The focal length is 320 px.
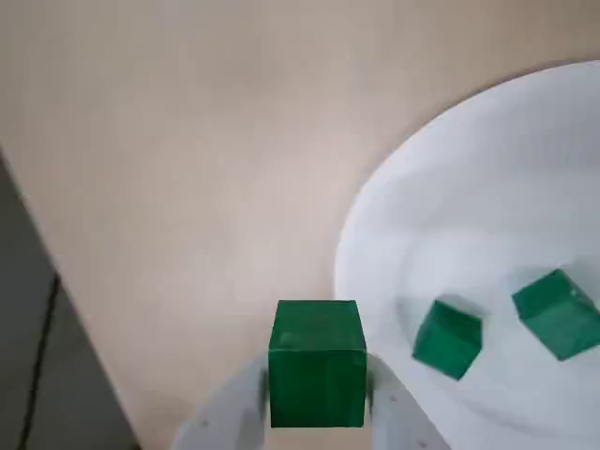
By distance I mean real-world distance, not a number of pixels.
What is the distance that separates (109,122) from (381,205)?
0.14m

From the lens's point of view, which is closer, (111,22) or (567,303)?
(567,303)

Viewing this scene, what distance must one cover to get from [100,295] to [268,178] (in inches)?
5.87

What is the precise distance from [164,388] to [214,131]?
0.18 meters

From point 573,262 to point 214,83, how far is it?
0.489ft

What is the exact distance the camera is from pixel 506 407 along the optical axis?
5.19 inches

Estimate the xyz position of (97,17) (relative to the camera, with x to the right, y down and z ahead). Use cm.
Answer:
(-8.0, -10.3, 14.6)

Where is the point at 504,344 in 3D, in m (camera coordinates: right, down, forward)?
(0.090, 0.038, 0.127)

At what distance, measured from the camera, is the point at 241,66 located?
0.425 feet

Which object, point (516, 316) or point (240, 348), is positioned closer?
point (516, 316)

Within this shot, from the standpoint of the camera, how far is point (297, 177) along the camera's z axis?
0.450 feet

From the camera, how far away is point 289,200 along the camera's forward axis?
0.14 m

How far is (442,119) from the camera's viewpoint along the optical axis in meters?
0.11

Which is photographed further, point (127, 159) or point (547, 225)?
point (127, 159)

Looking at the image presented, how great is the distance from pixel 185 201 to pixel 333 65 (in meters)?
0.09

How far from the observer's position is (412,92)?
11.1 cm

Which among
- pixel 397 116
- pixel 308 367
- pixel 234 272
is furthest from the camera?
pixel 234 272

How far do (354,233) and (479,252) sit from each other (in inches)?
1.77

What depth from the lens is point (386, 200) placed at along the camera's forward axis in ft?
0.41

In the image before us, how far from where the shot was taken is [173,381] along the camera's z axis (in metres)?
0.22

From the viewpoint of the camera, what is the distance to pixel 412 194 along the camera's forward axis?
0.394 ft

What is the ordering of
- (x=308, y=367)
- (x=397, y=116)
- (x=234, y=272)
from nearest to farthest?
(x=308, y=367) → (x=397, y=116) → (x=234, y=272)

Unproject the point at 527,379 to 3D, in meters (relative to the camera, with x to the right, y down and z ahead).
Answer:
(0.099, 0.052, 0.127)
